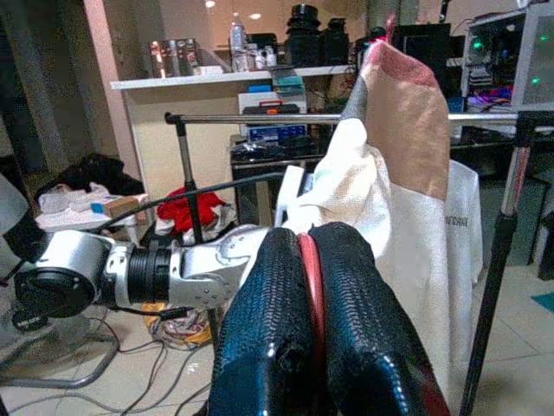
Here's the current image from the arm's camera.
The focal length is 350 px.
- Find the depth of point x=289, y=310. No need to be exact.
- approx. 6 centimeters
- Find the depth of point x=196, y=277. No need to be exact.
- approx. 35 centimeters
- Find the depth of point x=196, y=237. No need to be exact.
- approx. 90 centimeters
